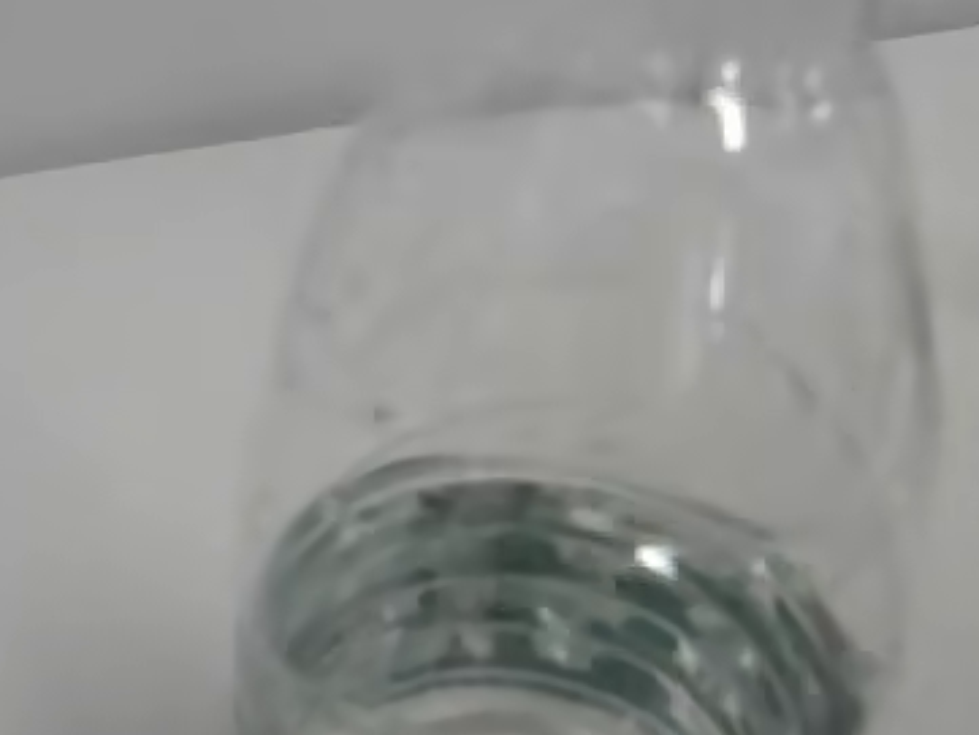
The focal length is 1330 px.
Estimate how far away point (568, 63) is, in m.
0.516
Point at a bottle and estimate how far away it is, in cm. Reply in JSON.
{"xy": [592, 454], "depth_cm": 30.3}
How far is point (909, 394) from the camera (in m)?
0.342
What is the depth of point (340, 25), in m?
0.444
